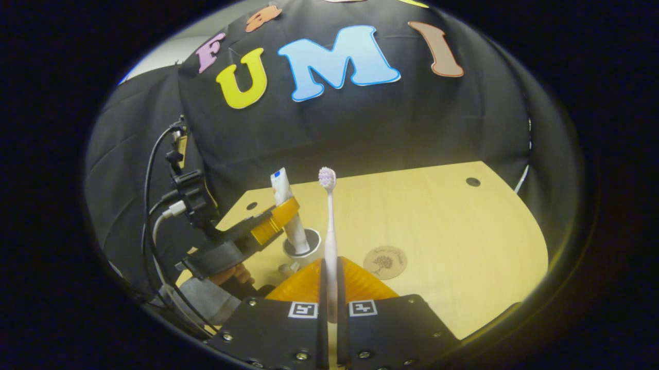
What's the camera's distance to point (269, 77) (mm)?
The camera is 453 millimetres from point (269, 77).
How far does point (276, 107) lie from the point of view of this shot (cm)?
The camera is 53.2 centimetres from point (276, 107).
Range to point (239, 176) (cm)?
78.5 centimetres or so.
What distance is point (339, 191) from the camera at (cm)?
Around 59.6 centimetres.
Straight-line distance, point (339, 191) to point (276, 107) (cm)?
Roughly 43.9 centimetres.
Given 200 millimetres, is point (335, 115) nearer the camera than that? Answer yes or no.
no
